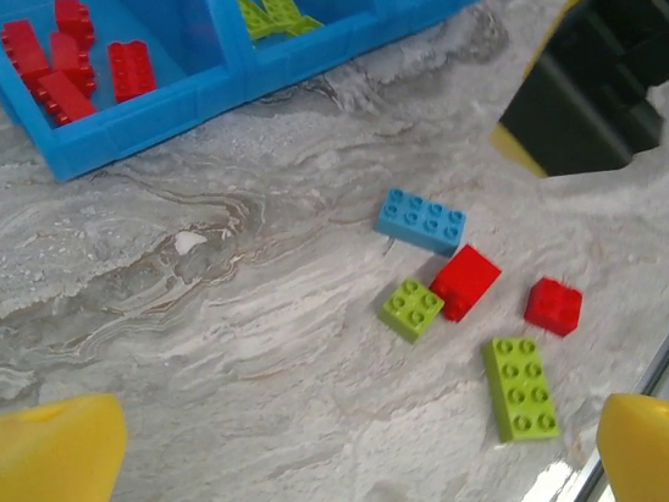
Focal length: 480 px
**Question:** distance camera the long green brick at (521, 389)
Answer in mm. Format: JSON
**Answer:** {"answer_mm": 300}

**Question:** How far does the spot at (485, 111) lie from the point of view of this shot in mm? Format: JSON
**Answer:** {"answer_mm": 459}

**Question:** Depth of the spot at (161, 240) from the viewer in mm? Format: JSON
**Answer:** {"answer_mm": 346}

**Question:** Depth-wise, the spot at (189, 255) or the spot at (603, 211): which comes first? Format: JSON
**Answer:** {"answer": "spot at (189, 255)"}

